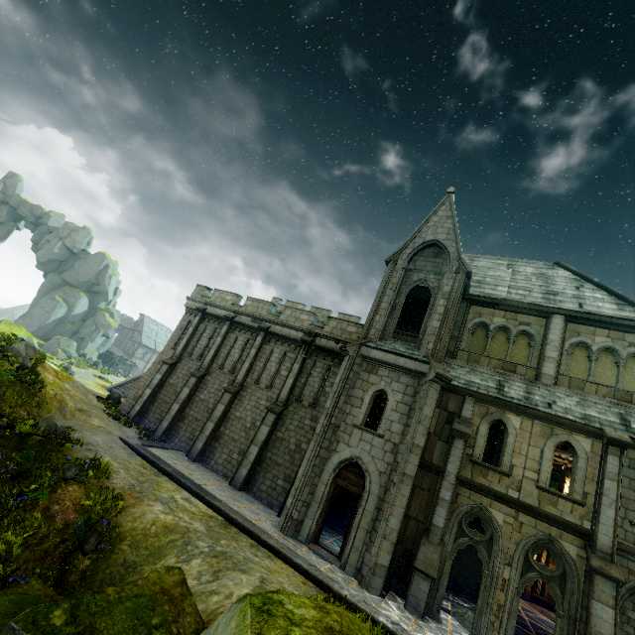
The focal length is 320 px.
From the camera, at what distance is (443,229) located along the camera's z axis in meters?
17.5

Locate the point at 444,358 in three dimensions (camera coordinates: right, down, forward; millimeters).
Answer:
(6550, 2116, 16312)

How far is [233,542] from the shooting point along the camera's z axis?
10656mm

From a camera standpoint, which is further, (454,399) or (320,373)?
(320,373)

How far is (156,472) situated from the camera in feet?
46.4

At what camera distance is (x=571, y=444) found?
12156mm

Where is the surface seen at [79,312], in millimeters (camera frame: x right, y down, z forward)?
(-41912, -962, 56000)

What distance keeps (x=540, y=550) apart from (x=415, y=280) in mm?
12131

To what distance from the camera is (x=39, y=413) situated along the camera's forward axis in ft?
46.0

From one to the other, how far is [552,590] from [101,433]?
19.5 metres

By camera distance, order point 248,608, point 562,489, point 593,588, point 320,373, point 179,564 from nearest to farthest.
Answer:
1. point 248,608
2. point 179,564
3. point 593,588
4. point 320,373
5. point 562,489

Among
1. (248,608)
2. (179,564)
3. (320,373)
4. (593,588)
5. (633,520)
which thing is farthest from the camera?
(320,373)

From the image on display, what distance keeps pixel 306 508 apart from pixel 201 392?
10812 mm

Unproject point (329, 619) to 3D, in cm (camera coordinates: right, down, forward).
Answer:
(10, 249, 262)

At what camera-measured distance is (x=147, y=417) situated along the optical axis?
21.4 metres

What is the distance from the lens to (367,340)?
1590cm

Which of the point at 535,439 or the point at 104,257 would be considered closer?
the point at 535,439

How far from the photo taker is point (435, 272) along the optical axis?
17.1 m

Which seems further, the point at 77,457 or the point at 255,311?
the point at 255,311

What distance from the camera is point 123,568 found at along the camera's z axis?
8.66m

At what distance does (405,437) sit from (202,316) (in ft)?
56.6

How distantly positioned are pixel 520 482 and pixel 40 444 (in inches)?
699

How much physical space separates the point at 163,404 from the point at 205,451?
5.30 m
